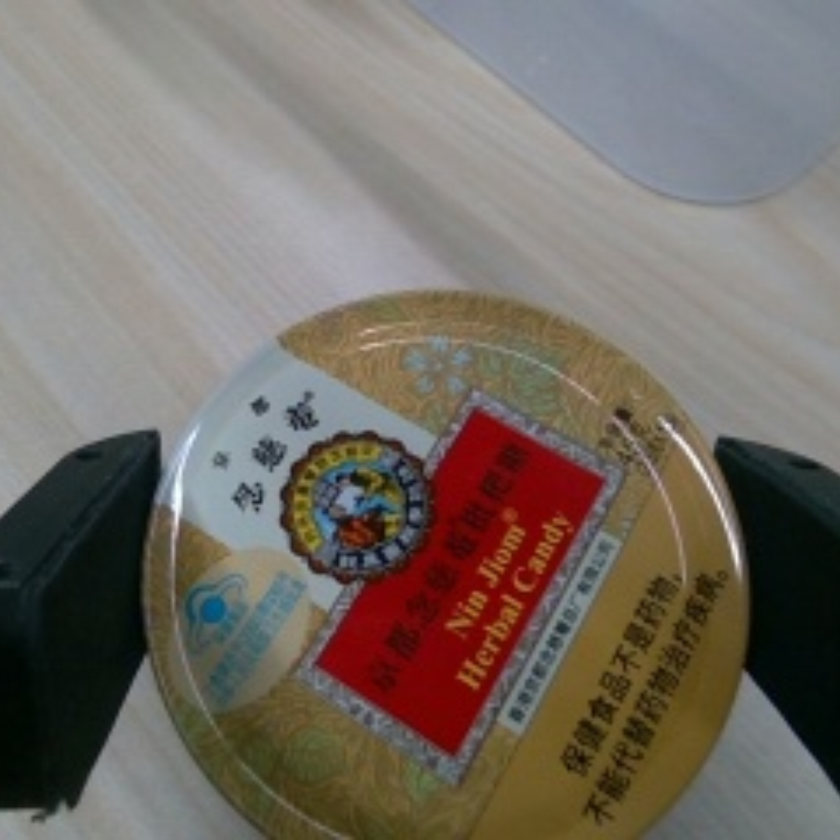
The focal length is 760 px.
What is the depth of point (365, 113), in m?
0.179
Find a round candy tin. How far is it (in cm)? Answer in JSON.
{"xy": [446, 600], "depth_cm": 8.0}
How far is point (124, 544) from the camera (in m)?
0.083
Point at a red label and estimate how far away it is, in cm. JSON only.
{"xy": [421, 645], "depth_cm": 7.8}
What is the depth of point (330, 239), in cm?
16.6
